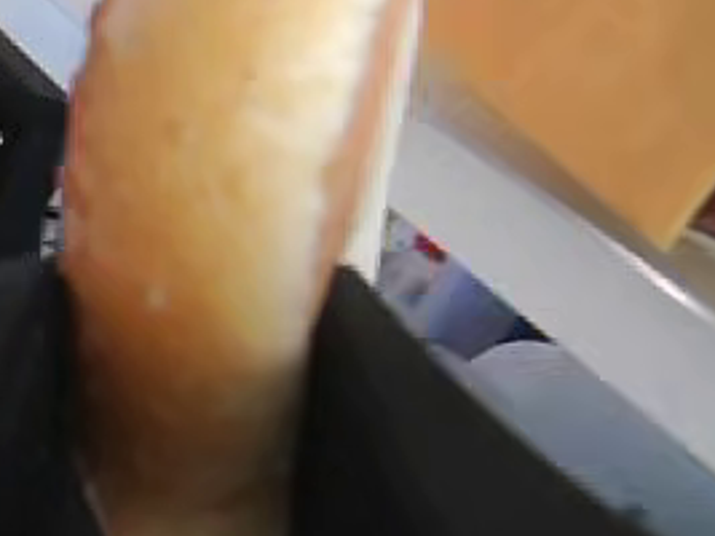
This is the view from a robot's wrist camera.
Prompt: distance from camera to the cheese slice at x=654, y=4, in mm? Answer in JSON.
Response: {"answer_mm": 323}

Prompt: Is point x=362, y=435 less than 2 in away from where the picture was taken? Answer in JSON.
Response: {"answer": false}

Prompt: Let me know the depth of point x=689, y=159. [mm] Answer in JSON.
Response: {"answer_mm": 319}

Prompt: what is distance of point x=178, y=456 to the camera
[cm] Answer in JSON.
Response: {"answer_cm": 11.0}

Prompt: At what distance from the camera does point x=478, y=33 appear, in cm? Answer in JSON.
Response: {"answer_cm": 34.8}

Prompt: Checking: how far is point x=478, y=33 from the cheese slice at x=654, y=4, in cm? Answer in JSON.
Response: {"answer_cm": 4.6}

